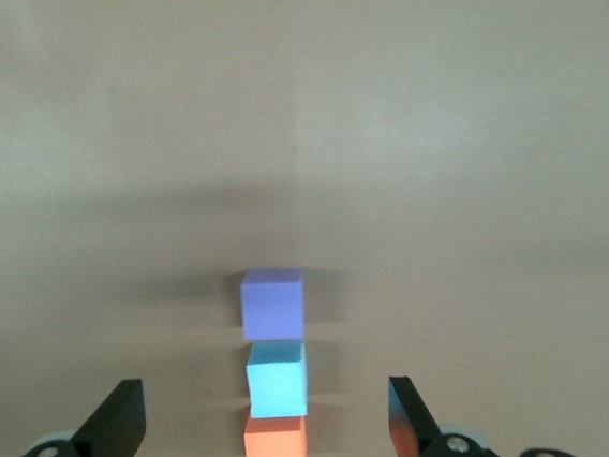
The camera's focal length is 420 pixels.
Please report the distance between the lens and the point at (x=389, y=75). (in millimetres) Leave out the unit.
425
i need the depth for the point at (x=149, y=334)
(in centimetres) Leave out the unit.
47.8
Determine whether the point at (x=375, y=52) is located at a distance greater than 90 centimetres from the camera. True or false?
false
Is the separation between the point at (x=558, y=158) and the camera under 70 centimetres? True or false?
true
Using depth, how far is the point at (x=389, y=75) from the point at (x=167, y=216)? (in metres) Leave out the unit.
0.278
